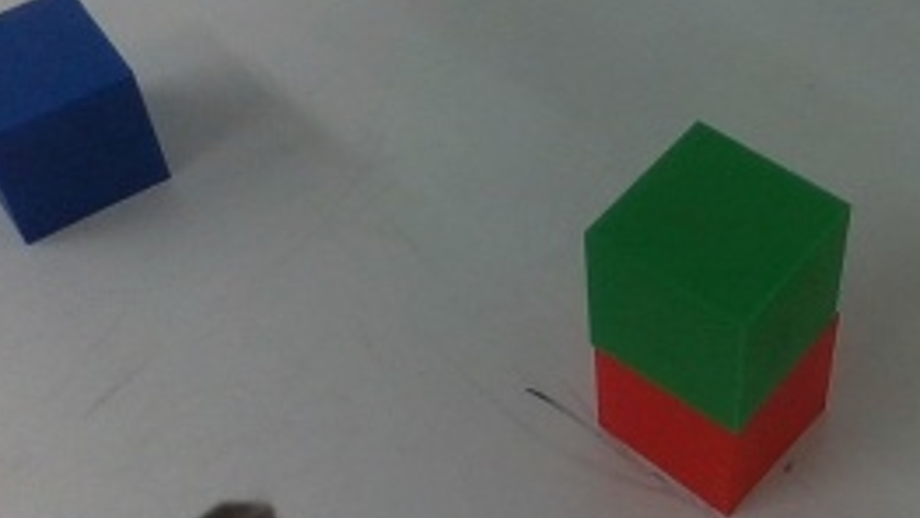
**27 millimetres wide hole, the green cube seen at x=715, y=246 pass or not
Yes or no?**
No

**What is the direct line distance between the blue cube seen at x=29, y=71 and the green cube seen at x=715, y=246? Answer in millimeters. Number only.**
237

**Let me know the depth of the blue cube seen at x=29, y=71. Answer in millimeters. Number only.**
488

